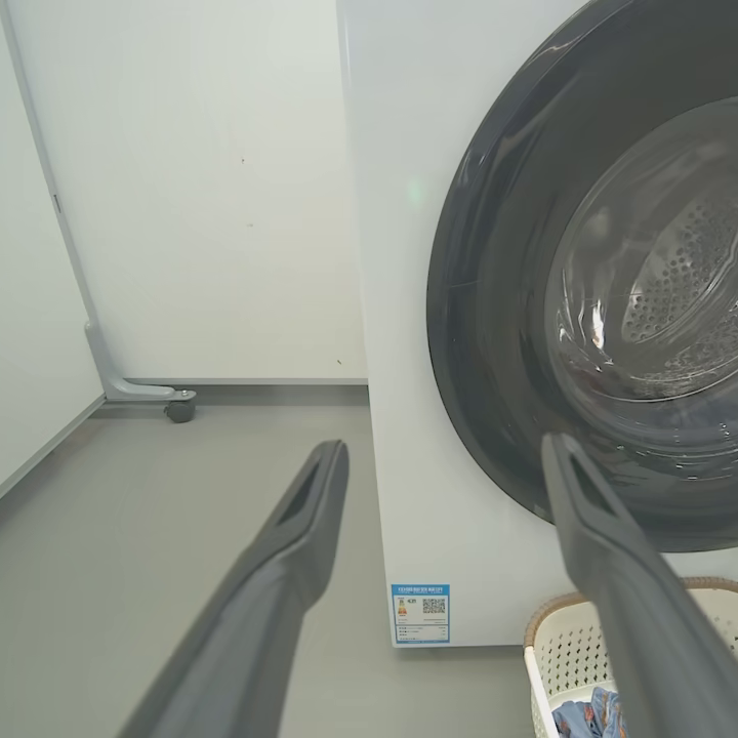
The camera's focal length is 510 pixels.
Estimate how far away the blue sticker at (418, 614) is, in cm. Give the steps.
Actual size: about 6.6 cm
Endpoints: (393, 614), (449, 614)
Size in pixels = 449 - 393 = 56 px
Depth = focal length * actual size / size in pixels = 510 * 6.6 / 56 = 60.1 cm
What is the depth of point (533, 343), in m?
0.440
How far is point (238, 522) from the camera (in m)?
0.836
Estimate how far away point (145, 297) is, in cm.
102.5
